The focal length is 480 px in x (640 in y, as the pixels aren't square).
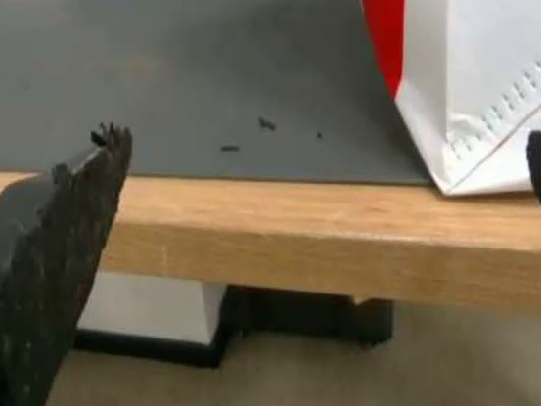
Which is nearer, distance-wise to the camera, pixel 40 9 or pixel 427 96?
pixel 427 96

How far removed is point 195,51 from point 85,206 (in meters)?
0.313

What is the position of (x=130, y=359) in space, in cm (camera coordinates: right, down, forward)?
(-36.0, 30.0, 128.4)

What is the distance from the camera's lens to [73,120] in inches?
12.77

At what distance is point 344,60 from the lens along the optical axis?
0.358m

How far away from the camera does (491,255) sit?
0.667 feet

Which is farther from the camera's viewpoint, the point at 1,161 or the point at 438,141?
the point at 1,161

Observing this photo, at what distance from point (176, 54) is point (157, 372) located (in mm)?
954

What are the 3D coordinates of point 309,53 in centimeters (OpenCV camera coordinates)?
(3.2, -9.0, 37.6)

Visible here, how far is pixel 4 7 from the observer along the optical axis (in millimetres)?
607

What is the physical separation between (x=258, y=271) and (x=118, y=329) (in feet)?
3.716

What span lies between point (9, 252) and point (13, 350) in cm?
1.2

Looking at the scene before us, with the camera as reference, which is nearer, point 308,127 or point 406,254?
point 406,254

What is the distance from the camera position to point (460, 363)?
114.7 centimetres

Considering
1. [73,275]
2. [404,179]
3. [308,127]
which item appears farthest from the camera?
[308,127]

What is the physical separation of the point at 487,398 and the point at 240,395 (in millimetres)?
562

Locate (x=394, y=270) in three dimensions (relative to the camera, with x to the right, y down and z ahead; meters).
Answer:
(0.057, 0.023, 0.218)

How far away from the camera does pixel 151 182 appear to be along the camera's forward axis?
0.262 meters

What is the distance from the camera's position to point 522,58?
191 millimetres

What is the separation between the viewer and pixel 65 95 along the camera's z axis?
14.14 inches

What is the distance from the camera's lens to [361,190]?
0.235 meters

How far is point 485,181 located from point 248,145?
128mm

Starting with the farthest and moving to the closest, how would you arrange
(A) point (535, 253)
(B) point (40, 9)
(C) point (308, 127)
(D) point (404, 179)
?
(B) point (40, 9)
(C) point (308, 127)
(D) point (404, 179)
(A) point (535, 253)
